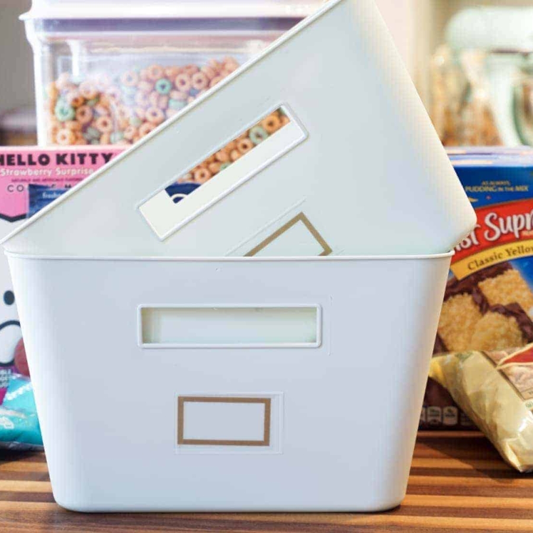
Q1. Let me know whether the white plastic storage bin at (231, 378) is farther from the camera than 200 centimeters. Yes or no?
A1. no

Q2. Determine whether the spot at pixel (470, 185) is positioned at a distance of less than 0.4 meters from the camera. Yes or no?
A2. no

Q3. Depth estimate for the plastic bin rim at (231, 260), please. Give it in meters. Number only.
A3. 0.669

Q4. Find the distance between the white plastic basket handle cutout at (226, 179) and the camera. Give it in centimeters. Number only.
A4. 76.4

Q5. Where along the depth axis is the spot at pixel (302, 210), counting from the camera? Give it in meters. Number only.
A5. 0.678

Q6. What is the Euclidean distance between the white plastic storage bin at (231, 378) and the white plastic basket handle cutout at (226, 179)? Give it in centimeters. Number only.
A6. 13.9

